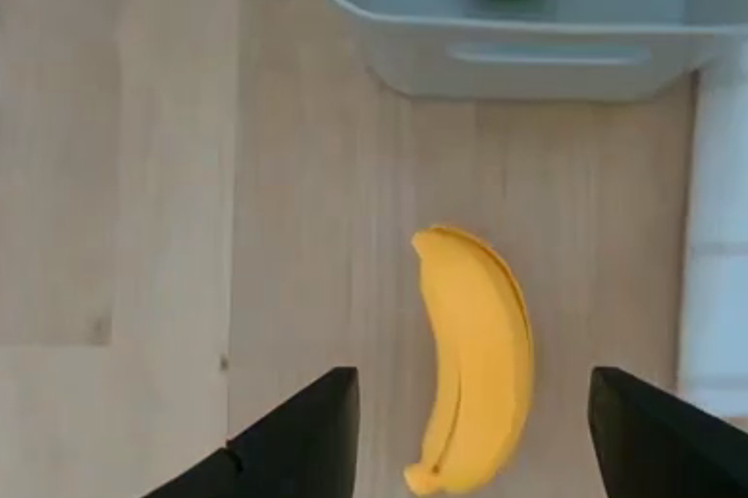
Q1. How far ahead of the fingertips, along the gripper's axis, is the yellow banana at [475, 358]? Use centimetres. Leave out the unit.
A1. 9.3

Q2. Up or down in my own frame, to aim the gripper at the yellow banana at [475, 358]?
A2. down

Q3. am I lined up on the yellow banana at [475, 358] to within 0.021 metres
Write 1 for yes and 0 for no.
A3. 0

